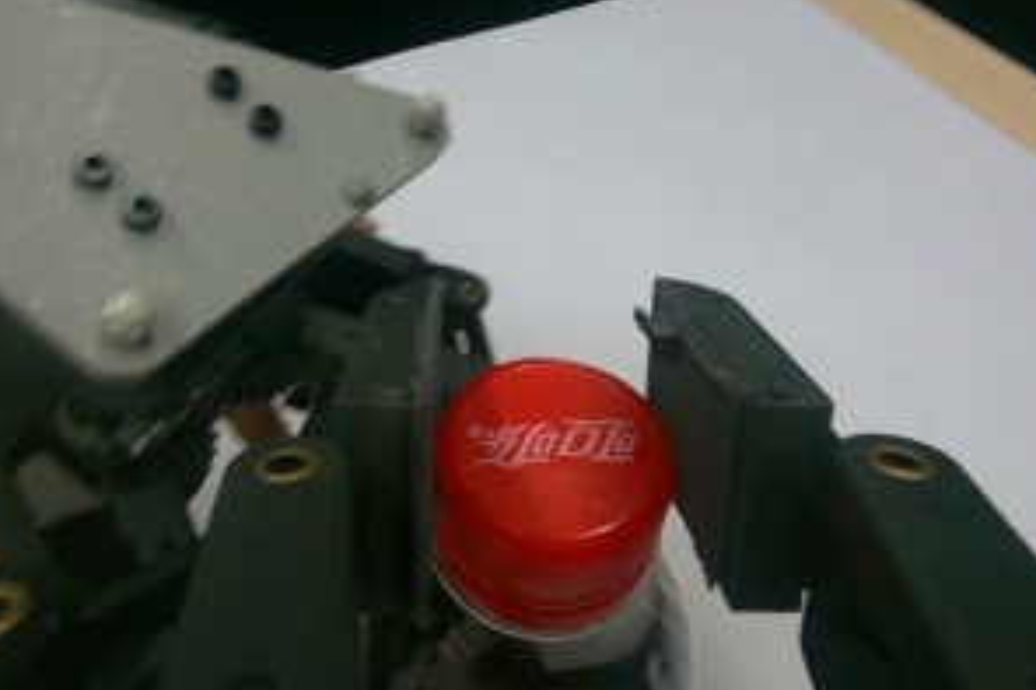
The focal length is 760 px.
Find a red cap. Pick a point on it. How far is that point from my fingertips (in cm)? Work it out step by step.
Where the fingertips would meet: at (538, 341), depth ≈ 11.2 cm
Red cap: at (554, 446), depth ≈ 9.8 cm
Forward = object depth - fingertip depth = 9.8 - 11.2 = -1.4 cm
Right of the fingertips ≈ 0.1 cm
Down from the fingertips ≈ 1.3 cm
Straight-line distance = √(forward² + right² + down²) = √((-1.4)² + 0.1² + 1.3²) = 1.9 cm
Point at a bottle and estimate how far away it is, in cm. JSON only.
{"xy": [565, 642], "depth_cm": 10.4}
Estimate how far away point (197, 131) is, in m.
0.10
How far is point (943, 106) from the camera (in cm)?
45.6
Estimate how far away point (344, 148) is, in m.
0.10
